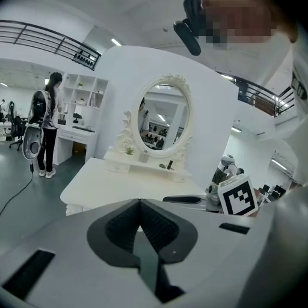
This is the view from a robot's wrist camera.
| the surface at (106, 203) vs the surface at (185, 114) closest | The surface at (106, 203) |
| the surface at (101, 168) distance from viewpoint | 0.5 m |
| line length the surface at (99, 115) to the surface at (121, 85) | 0.8 m |
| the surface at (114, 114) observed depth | 1.6 m |
